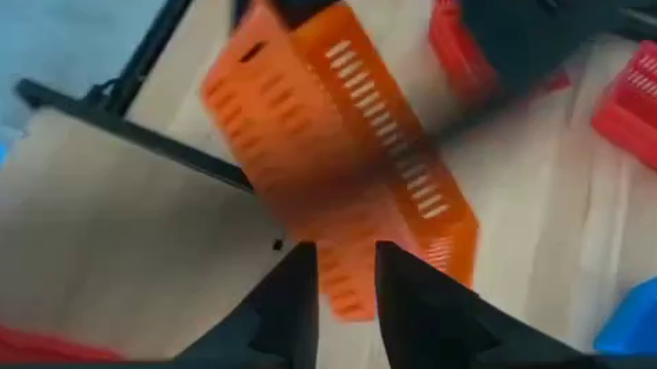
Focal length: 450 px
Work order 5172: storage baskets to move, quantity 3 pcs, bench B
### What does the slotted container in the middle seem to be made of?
It seems to be made of plastic.

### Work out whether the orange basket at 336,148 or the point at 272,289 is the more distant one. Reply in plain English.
Comparing how far the orange basket at 336,148 and the point at 272,289 are from the camera, the farther is the orange basket at 336,148.

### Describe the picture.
A blurry view past dark gripper fingers shows a slotted orange basket over a pale wood-coloured surface, with red and blue items near the edges.

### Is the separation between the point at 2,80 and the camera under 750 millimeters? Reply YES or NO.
NO.

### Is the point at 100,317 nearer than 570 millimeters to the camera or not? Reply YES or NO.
YES.

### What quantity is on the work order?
3 pcs

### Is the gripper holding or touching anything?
It seems to be at or near the slotted orange basket, but the blur makes it unclear whether it's touching it.

